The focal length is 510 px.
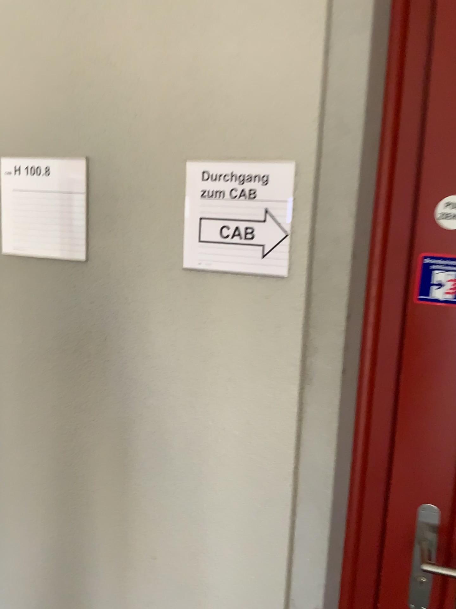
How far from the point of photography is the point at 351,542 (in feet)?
3.47

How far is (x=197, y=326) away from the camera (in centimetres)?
102

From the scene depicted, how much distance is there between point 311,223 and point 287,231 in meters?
0.04

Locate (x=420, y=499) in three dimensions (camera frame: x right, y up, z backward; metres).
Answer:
(0.37, -0.39, -0.98)

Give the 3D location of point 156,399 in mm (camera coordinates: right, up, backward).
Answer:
(-147, -213, -1067)

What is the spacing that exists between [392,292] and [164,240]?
0.46 metres

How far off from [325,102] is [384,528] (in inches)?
32.2

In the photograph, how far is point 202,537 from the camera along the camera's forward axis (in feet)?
3.53

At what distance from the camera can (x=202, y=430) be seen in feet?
3.43

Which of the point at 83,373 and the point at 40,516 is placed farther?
the point at 40,516

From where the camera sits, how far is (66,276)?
3.61ft

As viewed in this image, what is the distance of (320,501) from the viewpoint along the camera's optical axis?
0.94 meters

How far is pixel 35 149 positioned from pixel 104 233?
0.79 feet

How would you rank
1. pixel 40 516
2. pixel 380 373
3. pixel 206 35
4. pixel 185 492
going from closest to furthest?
pixel 206 35, pixel 380 373, pixel 185 492, pixel 40 516

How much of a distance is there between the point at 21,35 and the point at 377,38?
0.72m

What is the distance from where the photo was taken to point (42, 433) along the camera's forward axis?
1.17m

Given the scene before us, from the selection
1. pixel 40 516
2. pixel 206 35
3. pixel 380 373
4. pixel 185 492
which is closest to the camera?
pixel 206 35

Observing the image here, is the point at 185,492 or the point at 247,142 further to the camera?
the point at 185,492

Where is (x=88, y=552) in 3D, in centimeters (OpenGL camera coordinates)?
(-32, -58, -117)

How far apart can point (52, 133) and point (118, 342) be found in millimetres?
460

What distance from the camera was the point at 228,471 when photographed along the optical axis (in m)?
1.04

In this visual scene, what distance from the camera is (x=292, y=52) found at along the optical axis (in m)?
0.90
